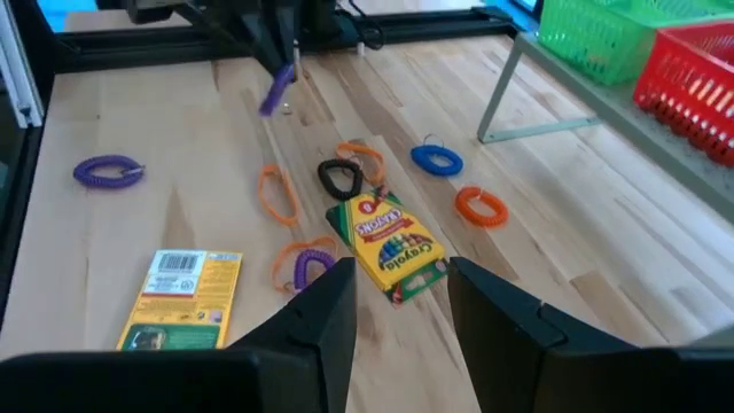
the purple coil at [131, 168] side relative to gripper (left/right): left
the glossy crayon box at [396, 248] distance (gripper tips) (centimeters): 23.1
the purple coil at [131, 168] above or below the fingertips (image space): above
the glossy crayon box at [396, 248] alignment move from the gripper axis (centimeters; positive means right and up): (0.9, -10.1)
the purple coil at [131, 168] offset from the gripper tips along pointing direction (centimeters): 26.6
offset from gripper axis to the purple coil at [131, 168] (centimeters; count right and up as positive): (-25.9, -4.1)
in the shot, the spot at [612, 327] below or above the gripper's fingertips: below
